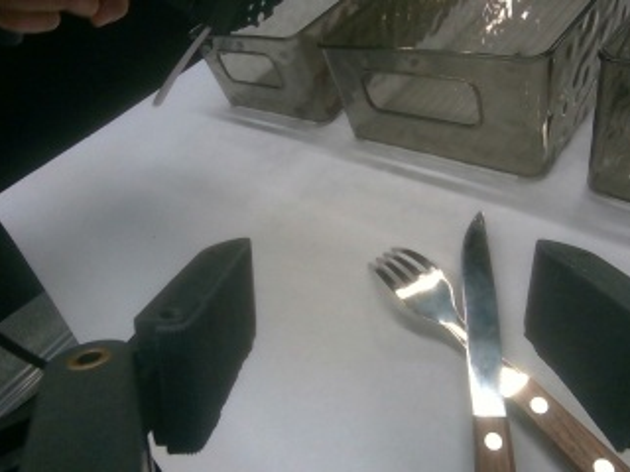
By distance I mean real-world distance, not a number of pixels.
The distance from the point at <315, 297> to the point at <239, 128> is 230 mm.
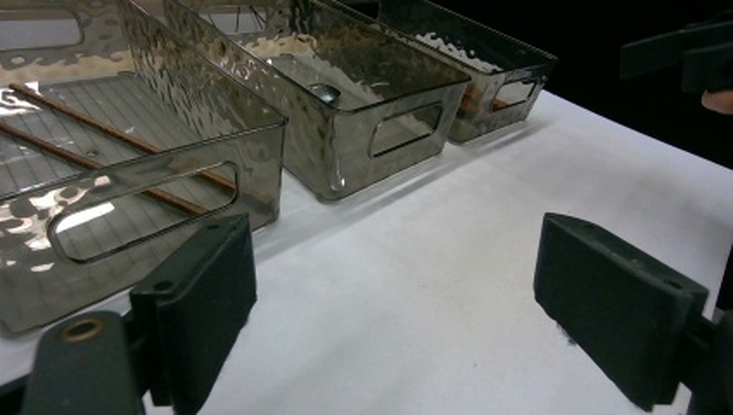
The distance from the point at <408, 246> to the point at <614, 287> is 187 mm.
